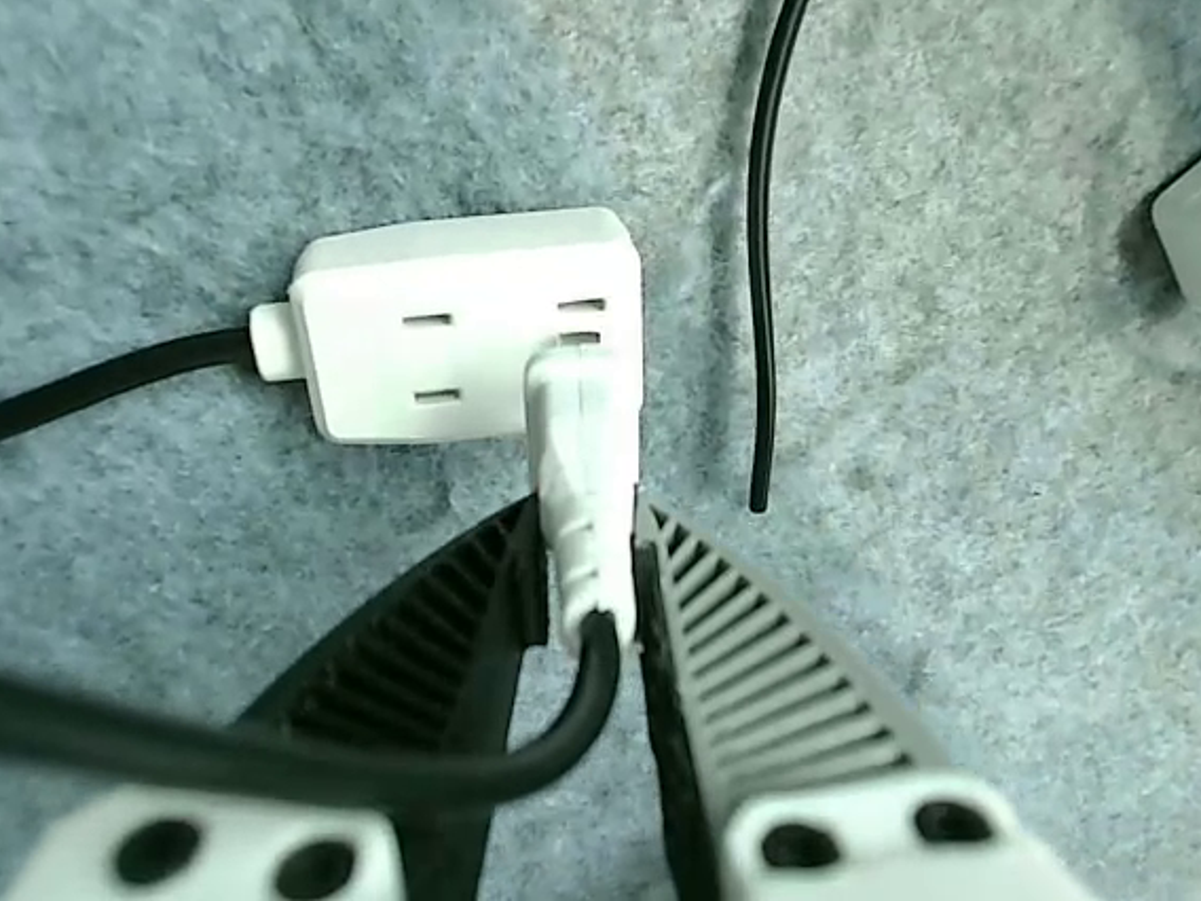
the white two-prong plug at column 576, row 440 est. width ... 11mm.
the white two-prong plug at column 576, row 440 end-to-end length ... 34mm.
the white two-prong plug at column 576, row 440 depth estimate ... 117mm.
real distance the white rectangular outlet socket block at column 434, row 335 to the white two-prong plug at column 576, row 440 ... 31mm.
